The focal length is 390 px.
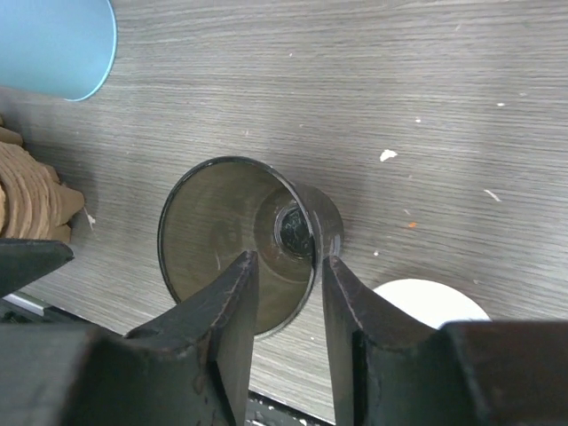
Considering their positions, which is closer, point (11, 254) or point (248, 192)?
point (11, 254)

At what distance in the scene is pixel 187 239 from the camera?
212mm

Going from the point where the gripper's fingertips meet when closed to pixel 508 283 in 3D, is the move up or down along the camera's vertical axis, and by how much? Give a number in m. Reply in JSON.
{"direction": "down", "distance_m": 0.020}

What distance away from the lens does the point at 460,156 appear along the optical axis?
0.725ft

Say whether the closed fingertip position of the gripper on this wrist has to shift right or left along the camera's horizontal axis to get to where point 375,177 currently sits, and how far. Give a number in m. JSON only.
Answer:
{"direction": "right", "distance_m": 0.057}

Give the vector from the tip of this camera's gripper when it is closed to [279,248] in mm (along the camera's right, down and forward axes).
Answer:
(-5, 4, 113)

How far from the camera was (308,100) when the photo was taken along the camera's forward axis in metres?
0.261

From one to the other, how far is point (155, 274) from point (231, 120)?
14.9cm

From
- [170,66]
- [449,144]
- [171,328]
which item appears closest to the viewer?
[171,328]

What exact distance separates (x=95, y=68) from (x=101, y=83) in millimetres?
17

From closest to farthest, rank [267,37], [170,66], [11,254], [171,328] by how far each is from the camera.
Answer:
[171,328]
[11,254]
[267,37]
[170,66]

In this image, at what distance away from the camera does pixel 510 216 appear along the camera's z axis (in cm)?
21.1

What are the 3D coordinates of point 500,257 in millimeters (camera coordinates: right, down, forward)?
(125, 26, 214)

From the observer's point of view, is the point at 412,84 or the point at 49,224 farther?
the point at 49,224

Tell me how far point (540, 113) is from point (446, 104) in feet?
0.159

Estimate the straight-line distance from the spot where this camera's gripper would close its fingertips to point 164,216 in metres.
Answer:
0.082

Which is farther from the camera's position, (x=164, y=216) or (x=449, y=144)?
(x=449, y=144)

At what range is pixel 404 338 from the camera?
70mm

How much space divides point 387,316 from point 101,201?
0.335m

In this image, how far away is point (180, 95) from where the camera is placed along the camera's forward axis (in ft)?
1.016

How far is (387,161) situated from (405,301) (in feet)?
0.292

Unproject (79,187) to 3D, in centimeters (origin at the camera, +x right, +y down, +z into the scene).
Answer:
(-19.4, -2.4, 37.1)

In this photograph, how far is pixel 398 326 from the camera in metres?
0.078

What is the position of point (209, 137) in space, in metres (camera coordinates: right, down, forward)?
(-0.058, -0.059, 0.300)

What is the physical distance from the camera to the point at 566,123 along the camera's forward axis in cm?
19.7

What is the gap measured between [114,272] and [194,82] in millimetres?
187

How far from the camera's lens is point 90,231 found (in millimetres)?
368
